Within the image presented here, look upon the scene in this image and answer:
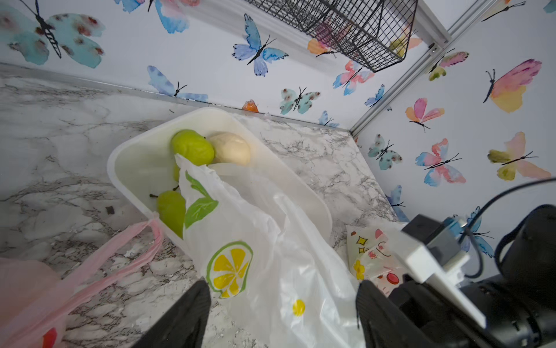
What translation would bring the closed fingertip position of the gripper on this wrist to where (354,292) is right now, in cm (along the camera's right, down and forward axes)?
(7.1, 5.3, 9.3)

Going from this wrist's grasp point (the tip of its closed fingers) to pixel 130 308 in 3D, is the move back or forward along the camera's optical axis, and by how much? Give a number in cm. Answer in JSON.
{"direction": "forward", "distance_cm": 15.7}

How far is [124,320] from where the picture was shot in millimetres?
244

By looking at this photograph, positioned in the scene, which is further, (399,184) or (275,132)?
(399,184)

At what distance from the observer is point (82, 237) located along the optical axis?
0.262m

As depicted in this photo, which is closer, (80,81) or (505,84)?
(80,81)

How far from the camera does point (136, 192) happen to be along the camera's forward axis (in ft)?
1.056

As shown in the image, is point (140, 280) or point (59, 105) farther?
point (59, 105)

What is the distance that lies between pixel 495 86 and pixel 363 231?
566 mm

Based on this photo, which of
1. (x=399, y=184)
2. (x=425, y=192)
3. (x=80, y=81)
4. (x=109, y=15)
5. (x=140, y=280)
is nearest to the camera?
(x=140, y=280)

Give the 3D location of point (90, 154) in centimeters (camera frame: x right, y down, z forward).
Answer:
(-31.0, -3.6, 31.7)

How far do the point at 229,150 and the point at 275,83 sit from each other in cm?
28.1

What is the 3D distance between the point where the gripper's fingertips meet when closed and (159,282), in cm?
26.9

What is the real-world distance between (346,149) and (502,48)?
486 millimetres

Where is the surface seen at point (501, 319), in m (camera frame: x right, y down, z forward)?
(0.196, 0.118, 0.172)

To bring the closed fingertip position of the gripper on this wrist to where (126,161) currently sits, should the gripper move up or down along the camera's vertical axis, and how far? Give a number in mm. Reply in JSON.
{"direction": "up", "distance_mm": 73}

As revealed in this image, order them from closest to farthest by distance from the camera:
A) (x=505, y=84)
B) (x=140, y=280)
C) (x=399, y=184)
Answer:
1. (x=140, y=280)
2. (x=505, y=84)
3. (x=399, y=184)

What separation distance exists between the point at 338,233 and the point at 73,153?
54.5 centimetres

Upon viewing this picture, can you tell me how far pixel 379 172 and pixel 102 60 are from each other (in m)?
0.921

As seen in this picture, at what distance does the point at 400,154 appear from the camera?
77.5cm

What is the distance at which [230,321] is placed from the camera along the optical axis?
299mm

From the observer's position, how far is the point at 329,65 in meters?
0.575

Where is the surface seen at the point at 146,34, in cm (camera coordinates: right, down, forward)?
(-25.3, -25.2, 36.8)

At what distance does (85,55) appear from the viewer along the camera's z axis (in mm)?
360

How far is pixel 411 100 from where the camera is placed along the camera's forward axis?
28.86 inches

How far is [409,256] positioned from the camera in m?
0.147

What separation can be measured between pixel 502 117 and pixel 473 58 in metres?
0.189
